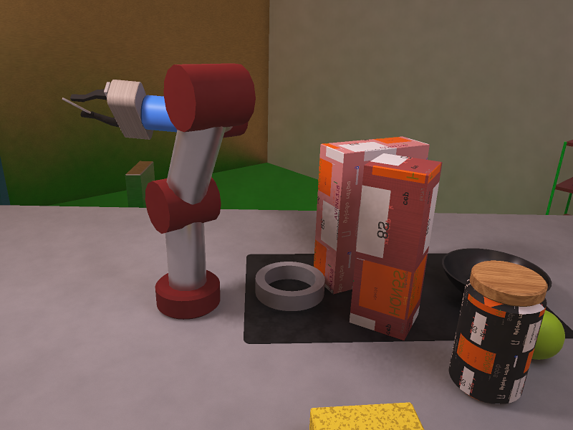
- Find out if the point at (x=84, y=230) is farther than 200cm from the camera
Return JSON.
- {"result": false}
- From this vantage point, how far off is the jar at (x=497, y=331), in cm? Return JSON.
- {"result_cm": 44.7}
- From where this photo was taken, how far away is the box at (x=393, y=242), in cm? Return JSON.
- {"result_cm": 54.2}
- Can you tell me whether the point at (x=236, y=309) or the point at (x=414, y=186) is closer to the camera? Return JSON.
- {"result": "point at (x=414, y=186)"}
